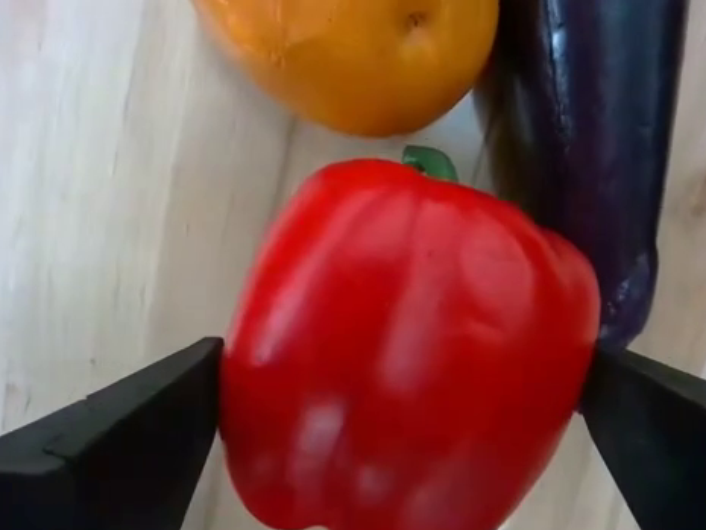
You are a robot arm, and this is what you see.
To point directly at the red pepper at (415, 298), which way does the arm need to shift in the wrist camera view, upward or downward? up
